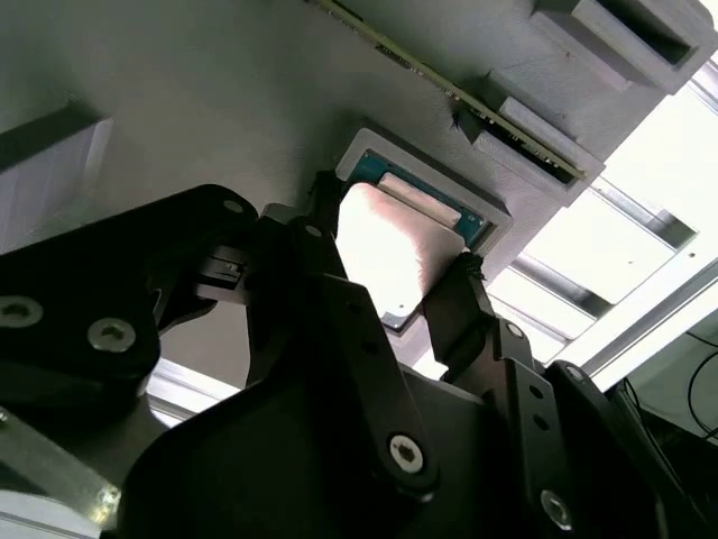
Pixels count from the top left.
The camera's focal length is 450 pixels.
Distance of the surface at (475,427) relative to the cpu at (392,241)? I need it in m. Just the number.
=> 0.071
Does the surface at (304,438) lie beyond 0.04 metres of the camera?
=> Yep
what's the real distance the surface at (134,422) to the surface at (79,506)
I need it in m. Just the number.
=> 0.012
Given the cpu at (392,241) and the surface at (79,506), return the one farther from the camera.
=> cpu at (392,241)
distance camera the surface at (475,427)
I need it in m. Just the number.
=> 0.082
